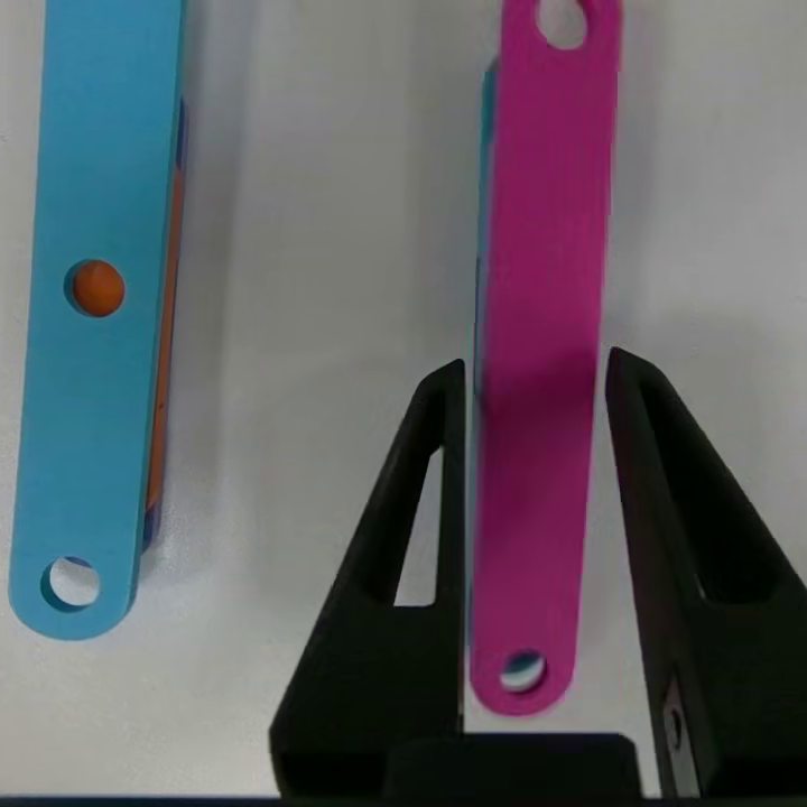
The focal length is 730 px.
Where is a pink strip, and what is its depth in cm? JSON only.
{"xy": [557, 82], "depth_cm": 11.7}
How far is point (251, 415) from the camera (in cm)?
13.6
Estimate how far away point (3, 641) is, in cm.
13.6
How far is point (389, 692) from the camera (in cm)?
9.4
